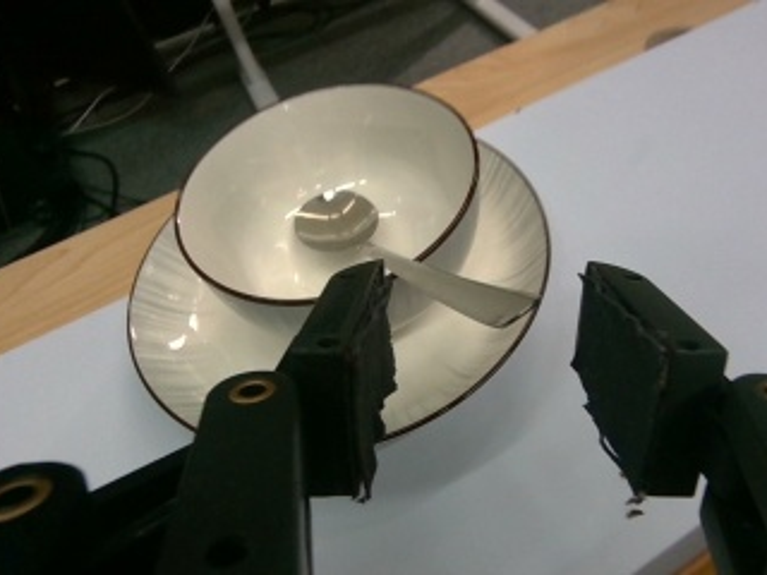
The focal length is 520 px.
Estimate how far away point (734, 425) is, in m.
0.068
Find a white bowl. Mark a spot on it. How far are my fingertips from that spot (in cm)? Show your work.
Where the fingertips would meet: pixel (480, 322), depth ≈ 11.4 cm
White bowl: pixel (375, 140), depth ≈ 22.9 cm
Forward = object depth − fingertip depth = 22.9 − 11.4 = 11.5 cm
Right of the fingertips ≈ -3.7 cm
Down from the fingertips ≈ -7.2 cm
Straight-line distance = √(forward² + right² + down²) = √(11.5² + (-3.7)² + (-7.2)²) = 14.1 cm
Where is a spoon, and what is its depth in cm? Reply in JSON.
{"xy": [339, 216], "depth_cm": 23.4}
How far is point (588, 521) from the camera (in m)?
0.178
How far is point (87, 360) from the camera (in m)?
0.246
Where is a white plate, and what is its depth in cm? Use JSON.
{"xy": [209, 336], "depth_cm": 22.9}
